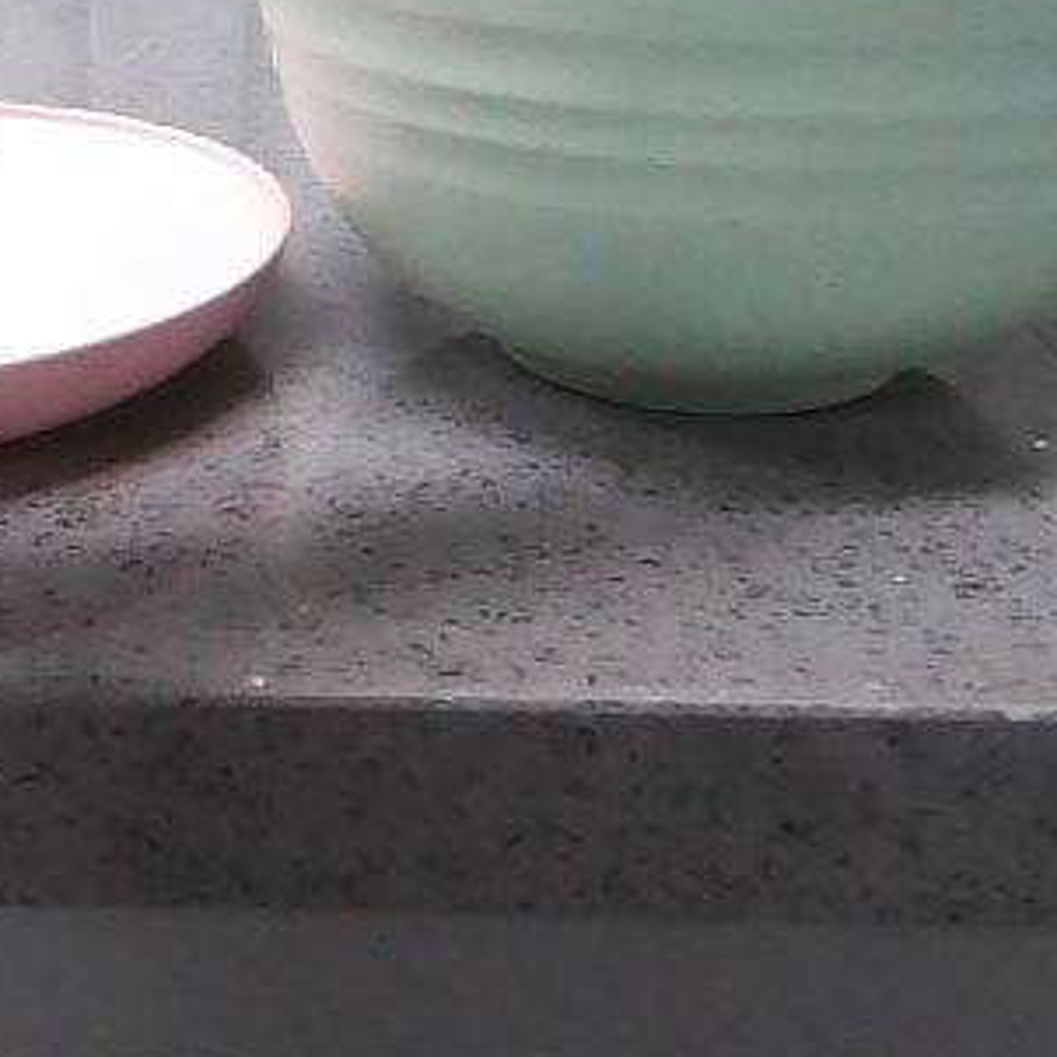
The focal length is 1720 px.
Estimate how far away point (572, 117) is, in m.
0.27
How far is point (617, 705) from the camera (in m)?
0.25
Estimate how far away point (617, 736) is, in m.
0.25
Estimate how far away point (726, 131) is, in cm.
26.7
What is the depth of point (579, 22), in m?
0.27
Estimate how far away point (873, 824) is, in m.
0.26
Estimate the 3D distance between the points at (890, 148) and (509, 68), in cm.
6.1
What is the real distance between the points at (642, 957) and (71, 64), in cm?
65.3
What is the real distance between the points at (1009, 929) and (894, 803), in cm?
5.5
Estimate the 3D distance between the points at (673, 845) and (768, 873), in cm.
1.6
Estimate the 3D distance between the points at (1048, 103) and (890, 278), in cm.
3.6
